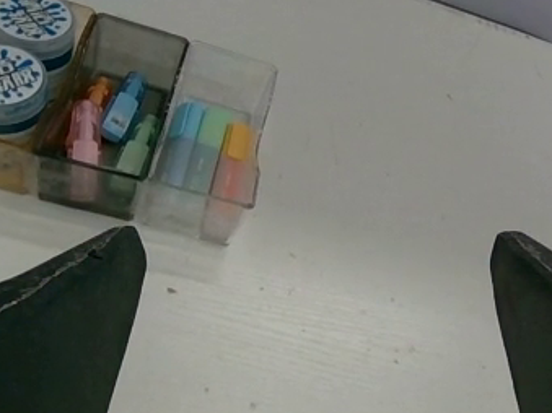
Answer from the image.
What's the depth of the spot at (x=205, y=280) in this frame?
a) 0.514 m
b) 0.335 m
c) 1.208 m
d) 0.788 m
a)
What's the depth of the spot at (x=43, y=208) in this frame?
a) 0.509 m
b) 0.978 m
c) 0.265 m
a)
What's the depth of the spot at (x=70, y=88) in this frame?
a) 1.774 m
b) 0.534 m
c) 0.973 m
b)
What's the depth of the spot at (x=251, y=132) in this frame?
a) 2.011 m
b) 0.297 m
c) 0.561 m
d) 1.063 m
c)
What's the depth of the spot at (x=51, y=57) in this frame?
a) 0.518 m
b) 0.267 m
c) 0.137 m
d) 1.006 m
a)
